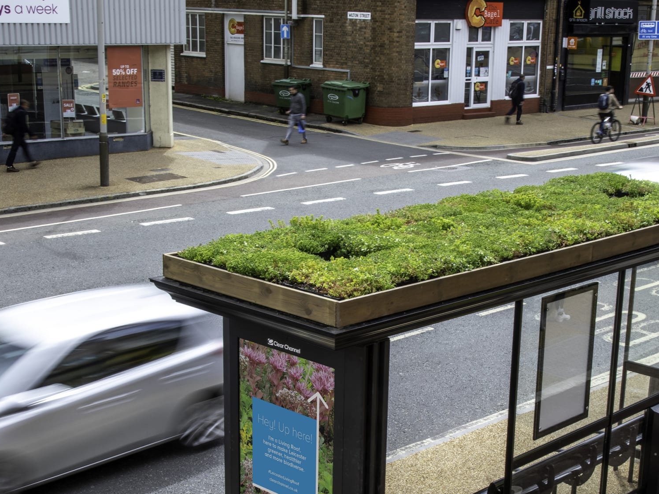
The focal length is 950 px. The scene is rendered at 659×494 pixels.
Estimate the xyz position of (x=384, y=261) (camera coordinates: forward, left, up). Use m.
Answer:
(5.78, -0.34, -0.09)

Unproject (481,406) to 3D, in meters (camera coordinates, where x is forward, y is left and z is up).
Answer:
(7.92, -1.28, -1.34)

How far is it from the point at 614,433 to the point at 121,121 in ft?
65.5

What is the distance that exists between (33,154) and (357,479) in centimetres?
1946

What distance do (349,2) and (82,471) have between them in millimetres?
25532

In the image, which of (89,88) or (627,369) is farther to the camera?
(89,88)

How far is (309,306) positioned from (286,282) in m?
0.39

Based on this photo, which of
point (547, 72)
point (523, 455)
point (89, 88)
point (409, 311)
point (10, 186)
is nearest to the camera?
point (409, 311)

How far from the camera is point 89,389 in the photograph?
7.81 metres

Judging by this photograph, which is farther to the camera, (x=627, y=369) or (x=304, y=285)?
(x=627, y=369)

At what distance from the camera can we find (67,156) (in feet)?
79.4

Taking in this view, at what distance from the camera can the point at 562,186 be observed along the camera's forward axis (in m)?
8.49

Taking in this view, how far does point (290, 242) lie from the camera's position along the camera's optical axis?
20.7 feet

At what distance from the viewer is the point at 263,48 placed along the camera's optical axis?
35834mm

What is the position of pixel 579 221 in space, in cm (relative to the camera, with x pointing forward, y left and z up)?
(682, -181, 19)

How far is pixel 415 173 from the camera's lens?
2304 cm

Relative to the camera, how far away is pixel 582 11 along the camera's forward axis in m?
34.2

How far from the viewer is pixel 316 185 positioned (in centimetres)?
2136

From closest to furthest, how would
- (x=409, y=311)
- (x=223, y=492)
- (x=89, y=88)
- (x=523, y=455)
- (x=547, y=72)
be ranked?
(x=409, y=311) → (x=523, y=455) → (x=223, y=492) → (x=89, y=88) → (x=547, y=72)

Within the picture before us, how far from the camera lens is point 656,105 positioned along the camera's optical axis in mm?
37616

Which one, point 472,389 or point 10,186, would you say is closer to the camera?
point 472,389

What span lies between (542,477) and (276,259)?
2.63m

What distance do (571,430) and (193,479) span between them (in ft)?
10.4
